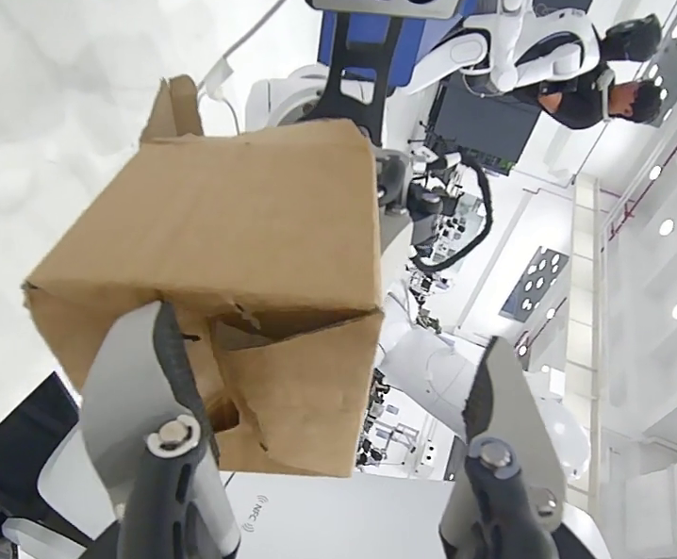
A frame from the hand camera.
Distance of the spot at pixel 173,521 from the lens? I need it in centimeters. 6.8 centimeters
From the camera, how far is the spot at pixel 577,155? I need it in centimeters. 720.5 centimeters
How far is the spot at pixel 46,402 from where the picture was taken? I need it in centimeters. 82.2 centimeters
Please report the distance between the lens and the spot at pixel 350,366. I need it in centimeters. 11.2 centimeters
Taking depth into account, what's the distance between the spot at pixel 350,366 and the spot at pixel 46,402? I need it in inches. 36.7 inches
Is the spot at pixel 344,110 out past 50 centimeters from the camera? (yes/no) No
